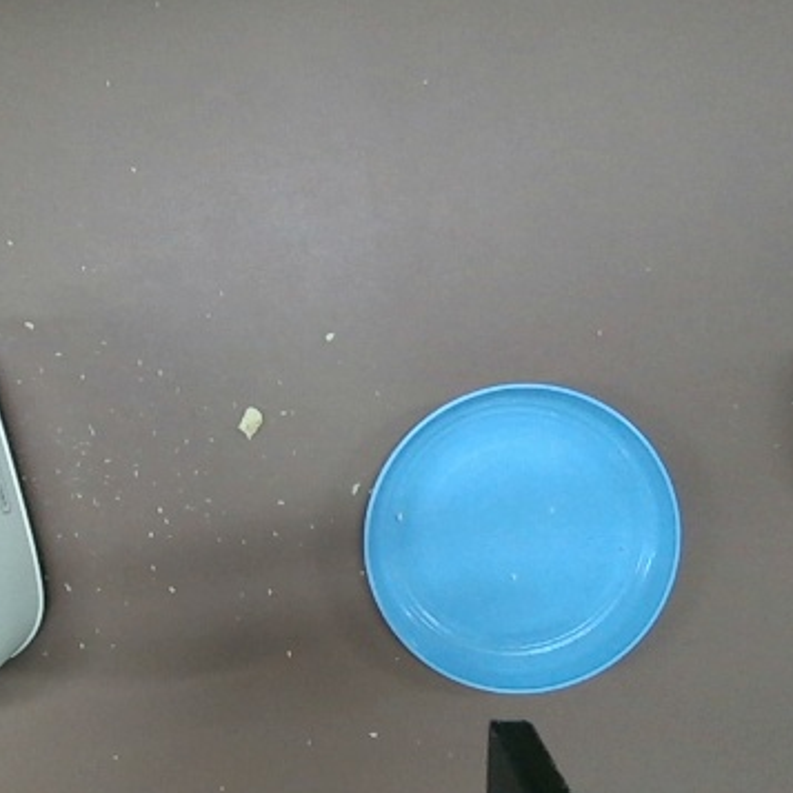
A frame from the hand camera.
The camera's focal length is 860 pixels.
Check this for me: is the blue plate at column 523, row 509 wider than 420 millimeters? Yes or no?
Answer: no
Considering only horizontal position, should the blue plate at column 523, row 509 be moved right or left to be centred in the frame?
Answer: left
